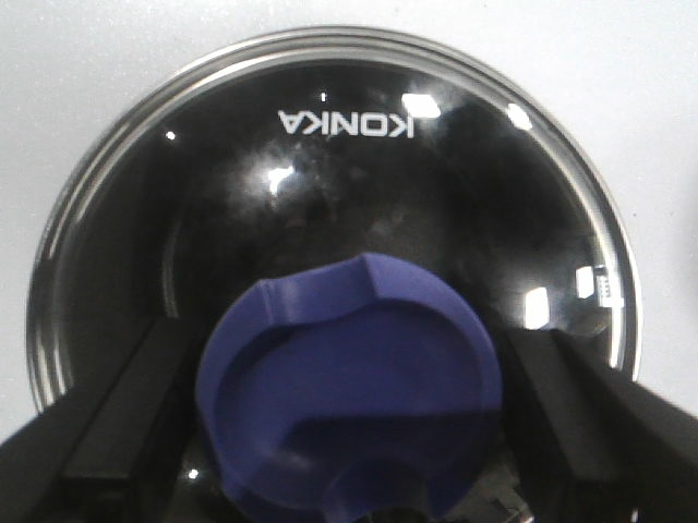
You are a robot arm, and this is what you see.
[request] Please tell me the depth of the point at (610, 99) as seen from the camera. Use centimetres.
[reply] 23.5
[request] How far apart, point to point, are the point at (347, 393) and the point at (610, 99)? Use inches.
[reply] 7.9
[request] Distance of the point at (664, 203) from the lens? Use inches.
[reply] 9.5
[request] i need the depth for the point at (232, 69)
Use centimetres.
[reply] 14.2
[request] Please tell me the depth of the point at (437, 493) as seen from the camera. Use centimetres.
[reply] 9.8
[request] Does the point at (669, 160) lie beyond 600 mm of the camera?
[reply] no
